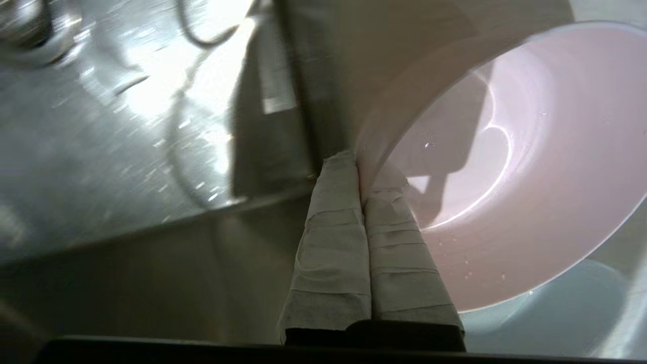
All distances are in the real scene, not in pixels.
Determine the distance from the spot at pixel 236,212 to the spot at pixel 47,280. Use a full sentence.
The spot at pixel 236,212 and the spot at pixel 47,280 sit about 0.247m from each other.
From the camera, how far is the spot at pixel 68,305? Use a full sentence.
The camera sees the spot at pixel 68,305 at a depth of 0.389m.
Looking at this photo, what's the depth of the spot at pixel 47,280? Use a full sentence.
By my estimate, the spot at pixel 47,280 is 0.397m from the camera.
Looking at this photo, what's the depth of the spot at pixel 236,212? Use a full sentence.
The spot at pixel 236,212 sits 0.398m from the camera.
